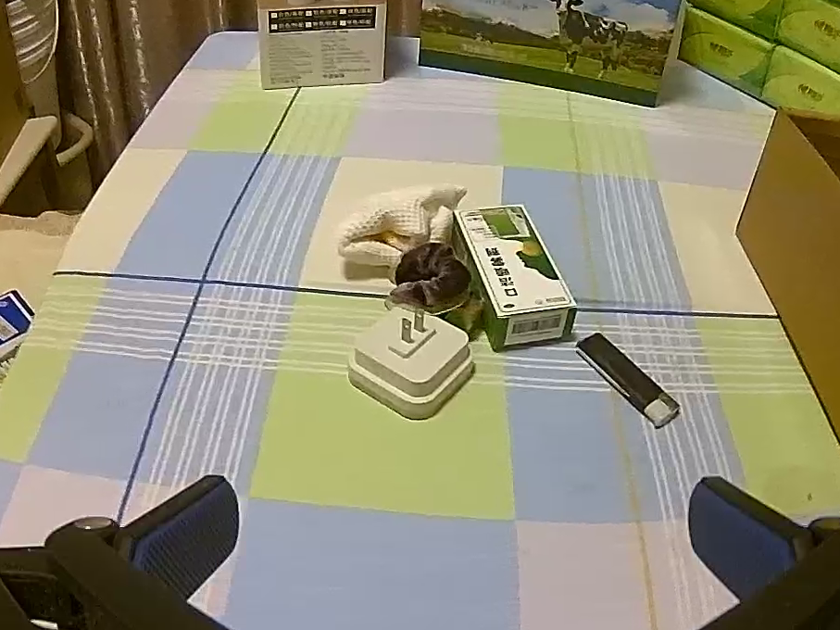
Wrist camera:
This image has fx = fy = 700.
(1) After a horizontal flip of this frame, like a selfie preview, where would the black lighter appear: left or right?
Solution: left
(2) After rotating the image 360 degrees, is the white charger plug on the left or right of the black lighter?
Solution: left
